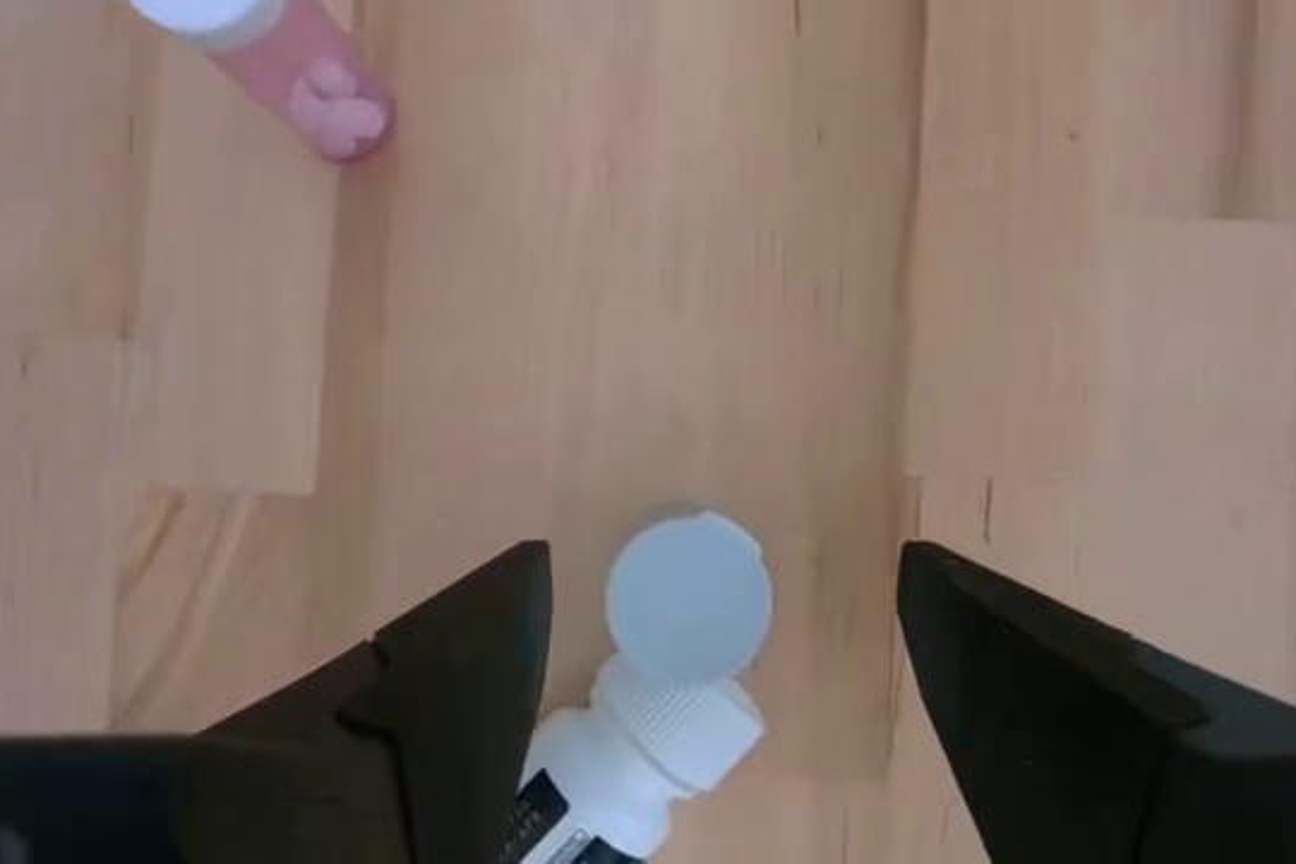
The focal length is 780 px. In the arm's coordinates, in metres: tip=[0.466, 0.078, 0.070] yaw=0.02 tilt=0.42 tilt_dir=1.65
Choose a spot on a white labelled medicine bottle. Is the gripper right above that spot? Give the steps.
White labelled medicine bottle: at (637, 752)
Going straight down, the gripper lands at: (727, 563)
Error right in the image ≈ -0.017 m
Error up in the image ≈ -0.039 m
Image right, in the arm's axes = (cos(yaw), sin(yaw)) = (cos(0.02), sin(0.02)) = (1.000, 0.020)
Image up, in the arm's axes = (-sin(yaw), cos(yaw)) = (-0.020, 1.000)
Move = error right * image right + error up * image up = -0.017 * (1.000, 0.020) + (-0.039) * (-0.020, 1.000) = (-0.016, -0.039) m
New position = tip + move = (0.466, 0.078) + (-0.016, -0.039) = (0.450, 0.039) m
Length of the move = sqrt((-0.016)^2 + (-0.039)^2) = 0.042 m
Lined up (within 0.02 m)? 0.042 >= 0.02, so no
